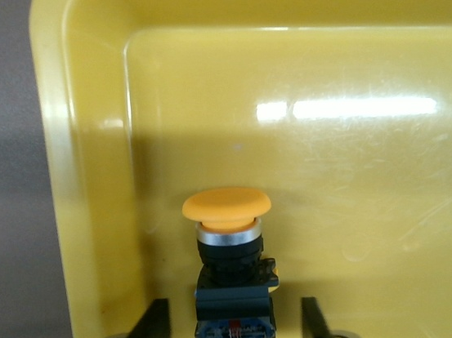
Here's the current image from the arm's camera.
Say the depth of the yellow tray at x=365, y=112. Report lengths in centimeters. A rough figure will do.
Approximately 15 cm.
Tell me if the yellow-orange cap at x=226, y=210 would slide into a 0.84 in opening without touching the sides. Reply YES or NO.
NO
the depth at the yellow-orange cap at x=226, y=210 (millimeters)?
134 mm.
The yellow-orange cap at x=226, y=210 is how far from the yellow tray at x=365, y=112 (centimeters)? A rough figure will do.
About 8 cm apart.
